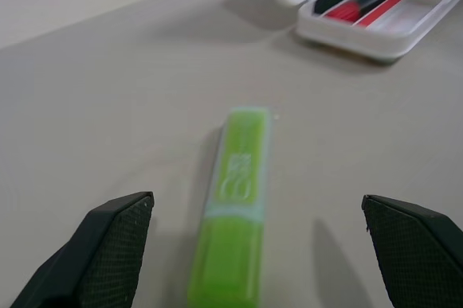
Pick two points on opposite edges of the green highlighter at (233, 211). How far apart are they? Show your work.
Physical span ~ 2.2 cm
Opposite edges: (205, 210), (263, 214)
Span in the image = sqrt((263 - 205)**2 + (214 - 210)**2) = 58 px
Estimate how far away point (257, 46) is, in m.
0.251
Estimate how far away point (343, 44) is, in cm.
22.5
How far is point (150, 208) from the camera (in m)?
0.099
